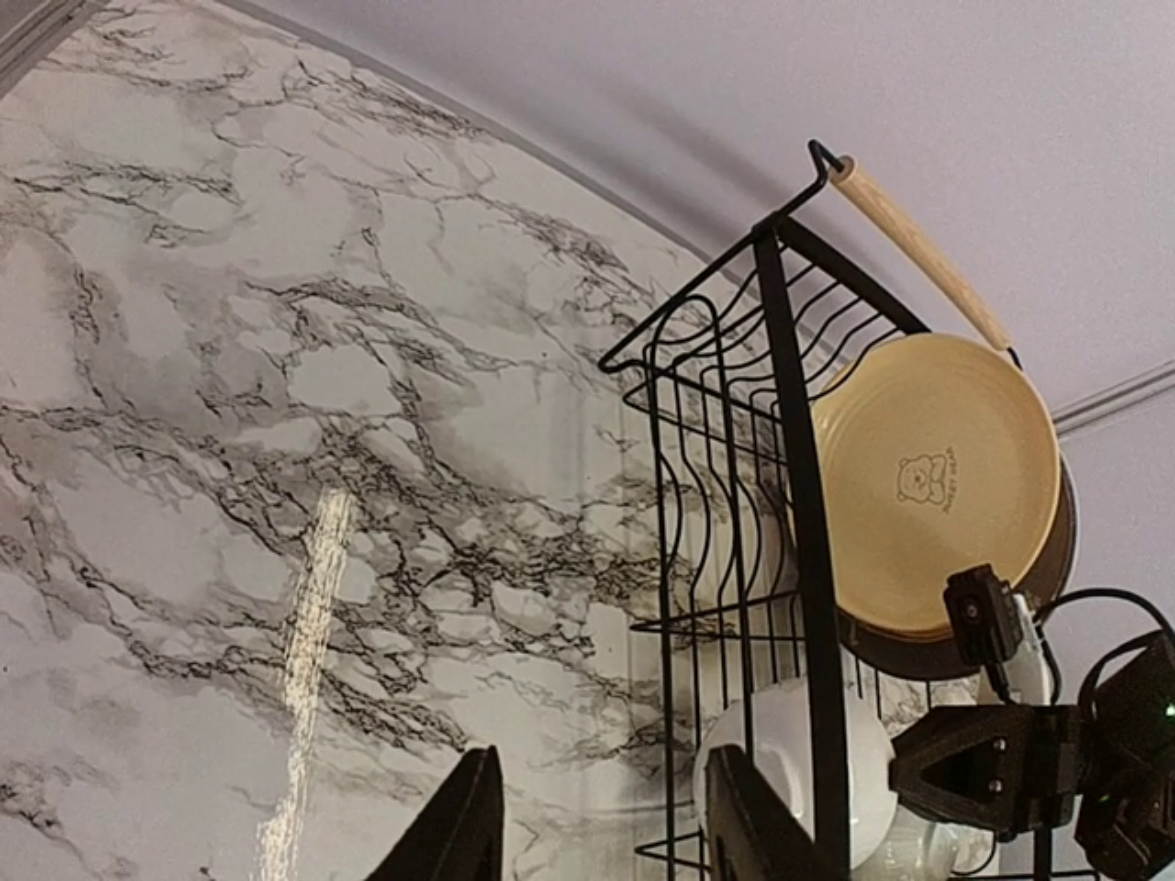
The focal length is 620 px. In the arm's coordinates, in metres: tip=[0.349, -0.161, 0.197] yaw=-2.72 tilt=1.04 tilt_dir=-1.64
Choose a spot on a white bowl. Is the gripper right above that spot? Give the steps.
White bowl: pixel (781, 705)
Spot straight below the gripper: (328, 733)
Offset right in the image ≈ 0.181 m
Offset up in the image ≈ 0.014 m
Image right, in the arm's axes = (cos(yaw), sin(yaw)) = (cos(-2.72), sin(-2.72)) = (-0.912, -0.409)
Image up, in the arm's axes = (-sin(yaw), cos(yaw)) = (0.409, -0.912)
Move = offset right × image right + offset up × image up = 0.181 × (-0.912, -0.409) + 0.014 × (0.409, -0.912) = (-0.159, -0.087) m
Target = tip + move = (0.349, -0.161) + (-0.159, -0.087) = (0.190, -0.248) m
Distance to move = √((-0.159)² + (-0.087)²) = 0.181 m
Lined up (within 0.02 m)? 0.181 ≥ 0.02, so no
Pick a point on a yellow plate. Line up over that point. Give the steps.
Yellow plate: pixel (937, 439)
Spot straight below the gripper: (328, 733)
Offset right in the image ≈ 0.311 m
Offset up in the image ≈ 0.171 m
Image right, in the arm's axes = (cos(yaw), sin(yaw)) = (cos(-2.72), sin(-2.72)) = (-0.912, -0.409)
Image up, in the arm's axes = (-sin(yaw), cos(yaw)) = (0.409, -0.912)
Move = offset right × image right + offset up × image up = 0.311 × (-0.912, -0.409) + 0.171 × (0.409, -0.912) = (-0.214, -0.283) m
Target = tip + move = (0.349, -0.161) + (-0.214, -0.283) = (0.135, -0.444) m
Distance to move = √((-0.214)² + (-0.283)²) = 0.355 m
Lined up before moving (within 0.02 m)? 0.355 ≥ 0.02, so no
